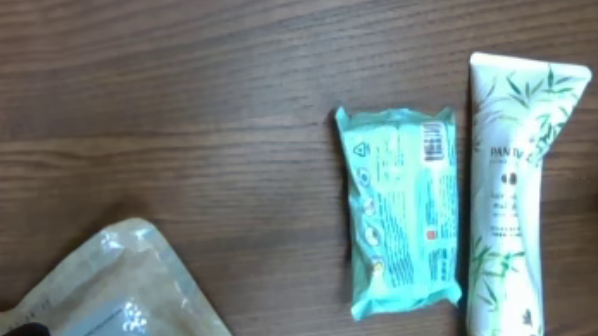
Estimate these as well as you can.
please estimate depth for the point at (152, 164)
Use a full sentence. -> The point at (152, 164) lies at roughly 0.350m from the camera.
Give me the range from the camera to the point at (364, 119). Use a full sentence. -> The distance from the camera to the point at (364, 119) is 0.353m.
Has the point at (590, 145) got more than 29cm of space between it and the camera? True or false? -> True.
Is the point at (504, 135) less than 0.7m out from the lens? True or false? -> True.
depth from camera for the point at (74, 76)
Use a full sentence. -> The estimated depth of the point at (74, 76) from the camera is 0.341m.
